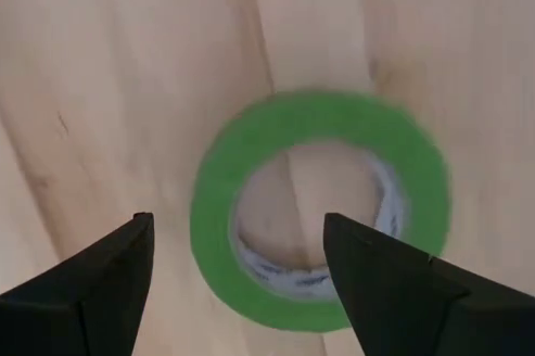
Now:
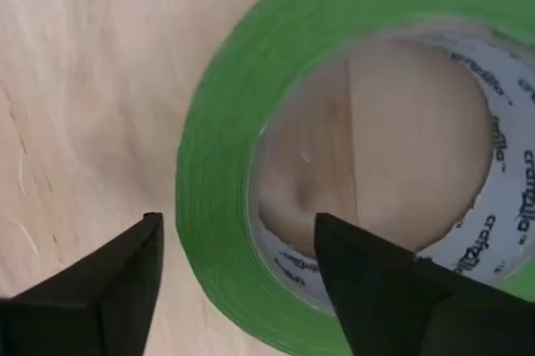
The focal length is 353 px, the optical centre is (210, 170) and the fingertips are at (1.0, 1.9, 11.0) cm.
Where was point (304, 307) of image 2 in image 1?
[270, 294]
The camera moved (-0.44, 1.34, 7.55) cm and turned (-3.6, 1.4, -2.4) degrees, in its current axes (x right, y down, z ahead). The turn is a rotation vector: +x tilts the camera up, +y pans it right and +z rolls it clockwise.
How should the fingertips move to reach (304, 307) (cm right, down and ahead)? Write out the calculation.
In image 1: (270, 294)
Lens distortion: small
Corrected for the turn = (270, 294) rotated by (3.6, -1.4, 2.4) degrees = (255, 271)
Disparity in x = 255 - 304 = -49 px
Pixels from centre = 255 - 210 = 45 px
Depth = (focal length * move right - pixels from centre * move ahead) / disparity = (353 * (-0.44) - 45 * 7.55) / (-49) = (-155.32 - 339.75) / (-49) = -495.07 / (-49) = 10.1 cm
Right of the camera = (x - centre x) * depth / focal length = (304 - 210) * 10.1 / 353 = 2.7 cm
Down from the camera = (y - centre y) * depth / focal length = (307 - 170) * 10.1 / 353 = 3.9 cm
Offset = (right, down, depth) - fingertips = (2.7, 3.9, 10.1) - (1.0, 1.9, 11.0) = (1.7, 2.0, -0.9) cm
Is that point where the fingertips would close? maybe
